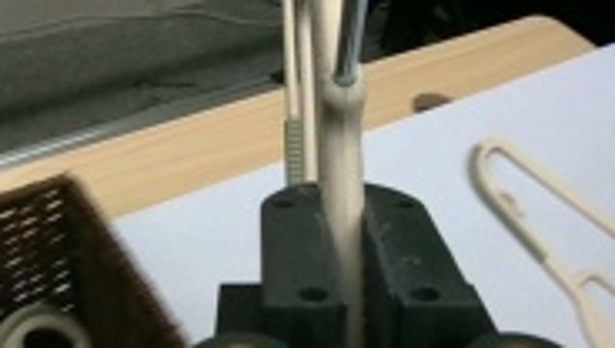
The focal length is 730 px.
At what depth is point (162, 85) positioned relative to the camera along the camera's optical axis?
1.664 meters

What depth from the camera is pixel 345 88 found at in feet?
0.342

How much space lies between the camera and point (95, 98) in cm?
159.5

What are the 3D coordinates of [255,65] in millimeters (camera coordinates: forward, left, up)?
(1776, 128, 264)

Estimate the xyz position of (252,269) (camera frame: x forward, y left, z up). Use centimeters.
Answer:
(48.4, 3.7, -6.4)

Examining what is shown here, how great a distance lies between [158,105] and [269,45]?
36.7 centimetres

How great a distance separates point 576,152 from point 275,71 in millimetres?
1206

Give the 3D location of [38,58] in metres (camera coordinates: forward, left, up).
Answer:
(1.657, 0.622, 0.266)

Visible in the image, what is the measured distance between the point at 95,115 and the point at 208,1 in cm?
54.0

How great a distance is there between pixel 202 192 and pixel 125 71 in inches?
48.35

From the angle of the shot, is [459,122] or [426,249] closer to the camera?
[426,249]

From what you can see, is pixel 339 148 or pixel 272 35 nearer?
pixel 339 148

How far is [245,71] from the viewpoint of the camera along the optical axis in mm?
1755

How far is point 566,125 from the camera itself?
2.158ft

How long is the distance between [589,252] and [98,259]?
0.370m

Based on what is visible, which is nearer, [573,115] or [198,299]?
[198,299]

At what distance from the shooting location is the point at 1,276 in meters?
0.363

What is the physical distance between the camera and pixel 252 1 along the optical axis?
6.466 feet

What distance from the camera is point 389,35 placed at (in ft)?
5.956

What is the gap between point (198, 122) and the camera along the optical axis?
0.619 m

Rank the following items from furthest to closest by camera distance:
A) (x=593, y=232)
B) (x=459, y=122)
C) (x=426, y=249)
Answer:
(x=459, y=122), (x=593, y=232), (x=426, y=249)

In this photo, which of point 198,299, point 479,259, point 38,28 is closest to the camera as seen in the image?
point 198,299
